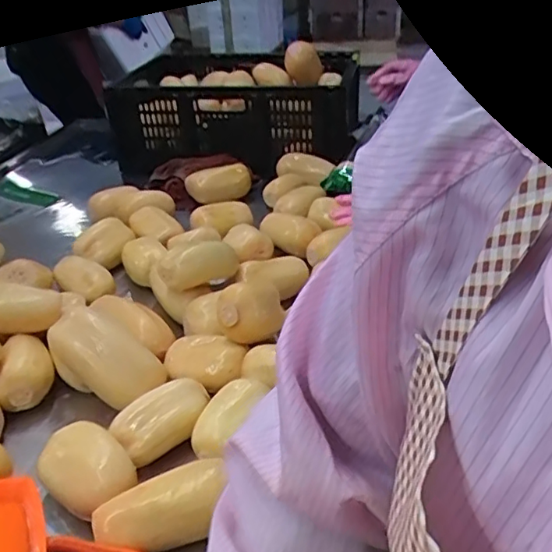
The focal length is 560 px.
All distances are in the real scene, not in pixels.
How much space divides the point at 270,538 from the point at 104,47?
2161 mm

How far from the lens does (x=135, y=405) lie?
0.67m

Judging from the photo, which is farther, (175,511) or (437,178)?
(175,511)

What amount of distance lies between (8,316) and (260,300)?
34.4 centimetres

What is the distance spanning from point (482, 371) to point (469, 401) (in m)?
0.01

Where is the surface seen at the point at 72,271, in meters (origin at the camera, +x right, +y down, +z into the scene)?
(-0.321, -0.007, 0.887)

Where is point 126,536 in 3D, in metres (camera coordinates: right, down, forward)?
(-0.143, 0.249, 0.539)

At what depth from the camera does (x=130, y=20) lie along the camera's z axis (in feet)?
7.04

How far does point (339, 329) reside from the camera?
357mm

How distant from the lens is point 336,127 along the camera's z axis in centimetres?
125.5

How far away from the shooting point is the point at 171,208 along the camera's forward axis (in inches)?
45.92

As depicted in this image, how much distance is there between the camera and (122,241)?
40.01 inches

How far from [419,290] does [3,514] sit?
433 millimetres

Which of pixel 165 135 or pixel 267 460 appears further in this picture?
pixel 165 135

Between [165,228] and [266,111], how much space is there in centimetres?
39.0

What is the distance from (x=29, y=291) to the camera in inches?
31.51

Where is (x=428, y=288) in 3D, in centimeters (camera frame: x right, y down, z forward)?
(7.1, 0.6, 26.2)

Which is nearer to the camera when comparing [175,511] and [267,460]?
[267,460]

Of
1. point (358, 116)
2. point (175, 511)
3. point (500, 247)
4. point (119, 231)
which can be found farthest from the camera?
point (358, 116)

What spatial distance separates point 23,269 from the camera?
86.2 cm

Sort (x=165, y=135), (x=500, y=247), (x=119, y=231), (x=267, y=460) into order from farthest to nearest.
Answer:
(x=165, y=135), (x=119, y=231), (x=267, y=460), (x=500, y=247)

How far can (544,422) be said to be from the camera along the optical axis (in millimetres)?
187

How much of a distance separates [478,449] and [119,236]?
0.89m
